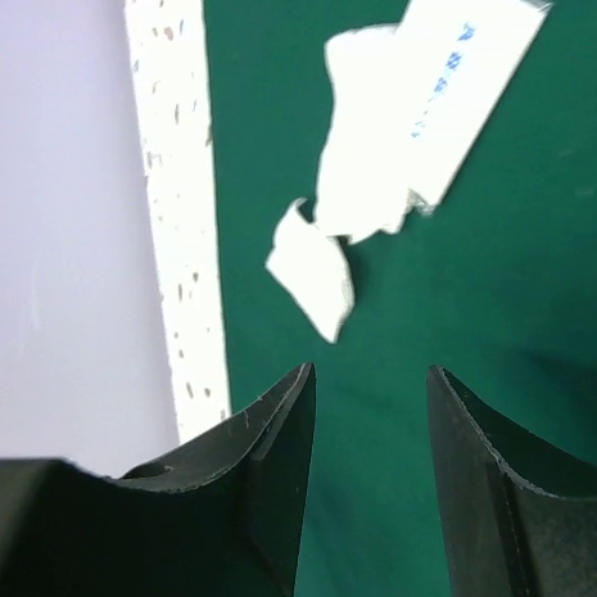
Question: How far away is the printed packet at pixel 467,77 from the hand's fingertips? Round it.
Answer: 10 cm

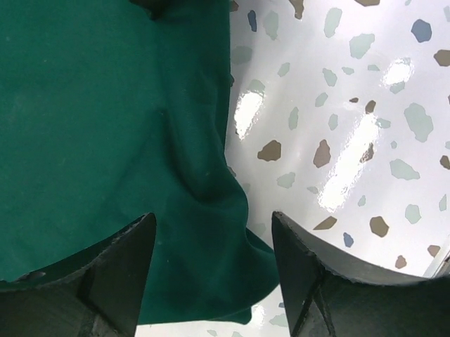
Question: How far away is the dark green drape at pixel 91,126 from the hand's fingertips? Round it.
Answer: 10 cm

